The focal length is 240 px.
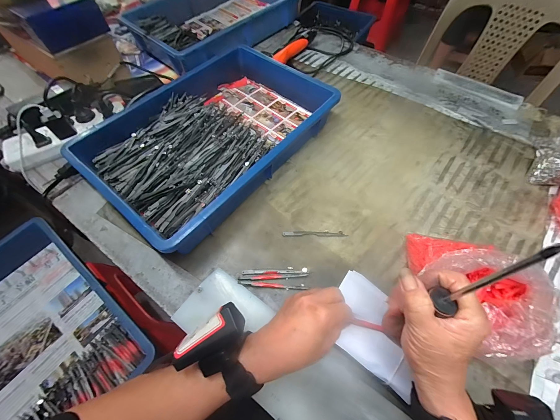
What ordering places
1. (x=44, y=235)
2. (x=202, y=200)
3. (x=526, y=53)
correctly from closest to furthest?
(x=202, y=200)
(x=44, y=235)
(x=526, y=53)

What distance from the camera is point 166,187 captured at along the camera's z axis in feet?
1.280

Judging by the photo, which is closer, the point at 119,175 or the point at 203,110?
the point at 119,175

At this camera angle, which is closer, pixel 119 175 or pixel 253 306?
pixel 253 306

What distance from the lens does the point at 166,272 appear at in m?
0.374

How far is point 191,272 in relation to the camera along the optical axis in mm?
372

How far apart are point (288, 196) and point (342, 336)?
24.2 cm

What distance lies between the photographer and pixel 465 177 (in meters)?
0.469

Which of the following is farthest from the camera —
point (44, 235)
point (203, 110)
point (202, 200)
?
point (44, 235)

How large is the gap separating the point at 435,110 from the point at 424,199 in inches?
9.78

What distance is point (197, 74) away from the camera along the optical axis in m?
0.509

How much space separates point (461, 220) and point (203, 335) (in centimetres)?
44.9

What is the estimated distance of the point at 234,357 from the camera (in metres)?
0.229

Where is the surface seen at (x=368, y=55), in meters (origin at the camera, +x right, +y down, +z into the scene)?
(0.242, -0.425, 0.661)

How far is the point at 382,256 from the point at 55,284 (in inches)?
26.59

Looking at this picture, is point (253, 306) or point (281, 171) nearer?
point (253, 306)

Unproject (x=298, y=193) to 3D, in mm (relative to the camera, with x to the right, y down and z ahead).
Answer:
(34, -30, 450)

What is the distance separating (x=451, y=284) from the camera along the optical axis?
20.3 cm

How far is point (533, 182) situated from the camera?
45.2 cm

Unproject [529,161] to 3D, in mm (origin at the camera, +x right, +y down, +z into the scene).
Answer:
(495, -96, 476)

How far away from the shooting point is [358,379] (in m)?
0.302

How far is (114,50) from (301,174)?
0.533m

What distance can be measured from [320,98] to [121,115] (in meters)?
0.388
